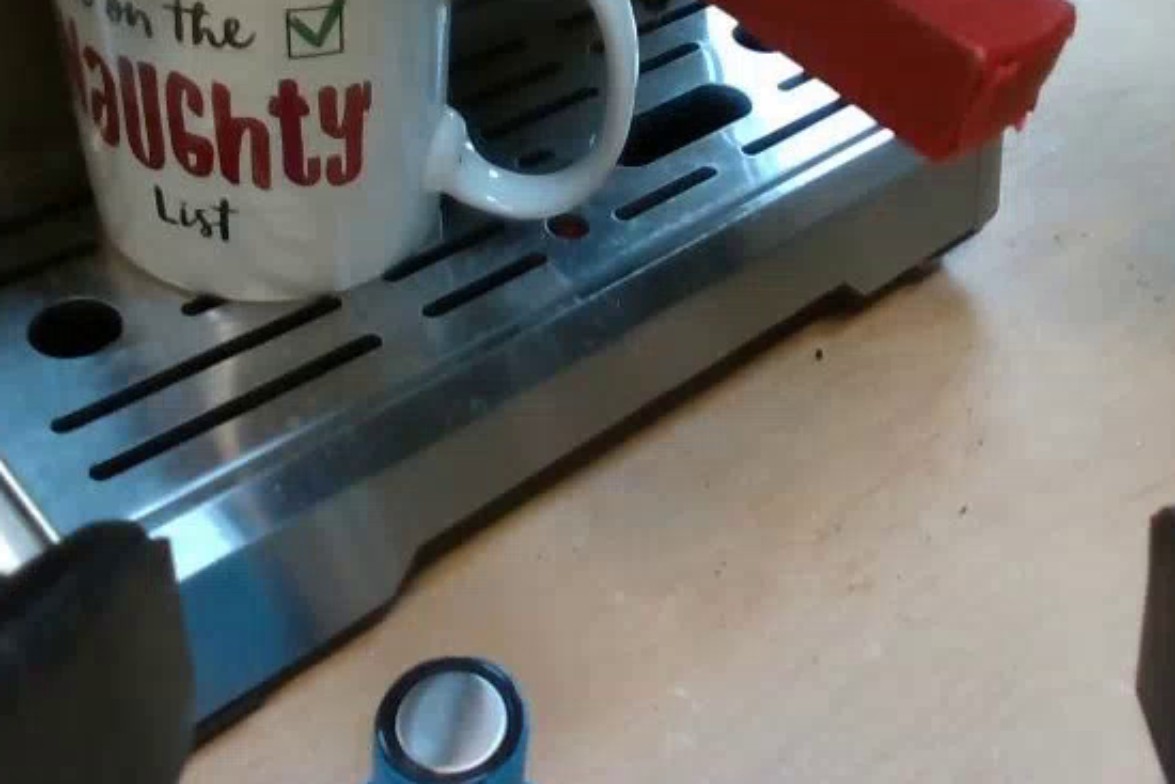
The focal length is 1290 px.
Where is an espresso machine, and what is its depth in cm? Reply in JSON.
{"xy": [304, 447], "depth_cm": 26.2}
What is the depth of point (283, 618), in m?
0.263
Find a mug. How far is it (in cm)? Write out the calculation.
Pixel: (255, 52)
Edge pixels: (63, 43), (633, 96)
Apparent size = √((633 - 63)² + (96 - 43)²) = 572 px
Physical size ≈ 11.7 cm
Distance from the camera = focal length · physical size / apparent size = 1290 · 11.7 / 572 = 26.4 cm
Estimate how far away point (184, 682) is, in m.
0.117
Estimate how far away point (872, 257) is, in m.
0.382
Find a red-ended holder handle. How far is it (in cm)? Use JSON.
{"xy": [938, 41], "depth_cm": 14.3}
